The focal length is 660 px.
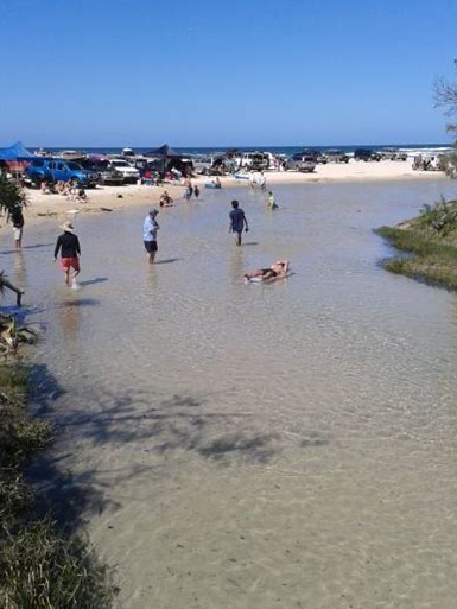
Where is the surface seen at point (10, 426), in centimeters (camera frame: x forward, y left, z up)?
(686, 224, -125)

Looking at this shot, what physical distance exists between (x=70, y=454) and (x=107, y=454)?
378 mm

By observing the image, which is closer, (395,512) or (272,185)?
(395,512)

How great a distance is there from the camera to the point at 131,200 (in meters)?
44.3

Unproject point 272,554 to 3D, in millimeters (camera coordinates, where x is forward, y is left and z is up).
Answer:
(5372, -350, -1994)

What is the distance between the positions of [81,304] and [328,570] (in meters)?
10.1

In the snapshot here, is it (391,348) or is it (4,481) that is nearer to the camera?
(4,481)

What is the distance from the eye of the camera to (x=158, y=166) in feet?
203

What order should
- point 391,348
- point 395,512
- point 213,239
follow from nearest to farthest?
1. point 395,512
2. point 391,348
3. point 213,239

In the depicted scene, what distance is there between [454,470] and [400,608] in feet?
7.36

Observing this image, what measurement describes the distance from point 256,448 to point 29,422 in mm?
2547

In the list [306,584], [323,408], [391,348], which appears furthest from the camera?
[391,348]

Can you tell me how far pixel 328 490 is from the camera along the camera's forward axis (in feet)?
20.8

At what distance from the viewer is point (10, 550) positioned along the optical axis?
4596 millimetres

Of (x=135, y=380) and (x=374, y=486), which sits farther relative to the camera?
(x=135, y=380)

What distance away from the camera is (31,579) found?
4.28m

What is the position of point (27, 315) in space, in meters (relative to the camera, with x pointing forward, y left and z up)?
(13.30, 4.01, -0.21)

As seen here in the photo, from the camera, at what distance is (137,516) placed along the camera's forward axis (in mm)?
5866

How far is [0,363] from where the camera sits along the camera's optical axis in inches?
372

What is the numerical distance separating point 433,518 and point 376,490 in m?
0.61

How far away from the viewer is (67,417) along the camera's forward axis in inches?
314

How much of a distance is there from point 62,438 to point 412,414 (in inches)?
162

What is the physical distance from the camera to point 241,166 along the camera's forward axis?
254 ft
